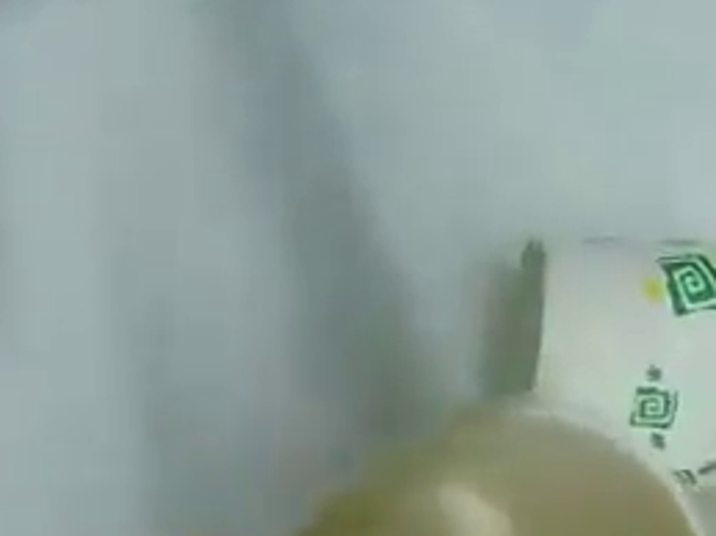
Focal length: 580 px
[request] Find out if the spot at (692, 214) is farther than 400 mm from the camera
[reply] No
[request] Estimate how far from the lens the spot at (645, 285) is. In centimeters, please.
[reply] ~11.8 cm
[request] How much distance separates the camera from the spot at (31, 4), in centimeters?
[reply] ~20.6 cm
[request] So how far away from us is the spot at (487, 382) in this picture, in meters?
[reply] ~0.164 m
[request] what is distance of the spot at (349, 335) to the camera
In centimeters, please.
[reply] ~16.6 cm
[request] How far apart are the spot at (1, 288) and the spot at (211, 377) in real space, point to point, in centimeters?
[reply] ~7.8 cm
